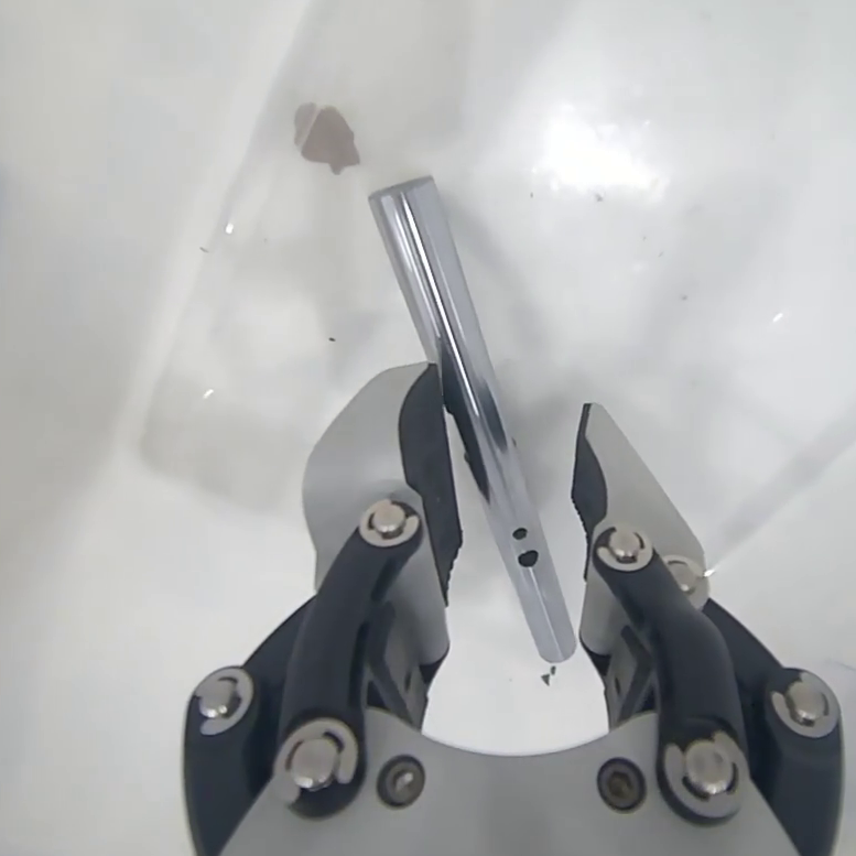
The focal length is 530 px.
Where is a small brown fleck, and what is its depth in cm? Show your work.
Pixel: (326, 140)
Edges: (298, 150), (348, 125)
Size in pixels = √((348 − 298)² + (150 − 125)²) = 56 px
Real size ≈ 1.1 cm
Distance = focal length × real size / size in pixels = 530 × 1.1 / 56 = 10.4 cm
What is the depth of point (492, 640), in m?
0.185
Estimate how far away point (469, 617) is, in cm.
17.9
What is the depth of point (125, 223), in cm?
11.0
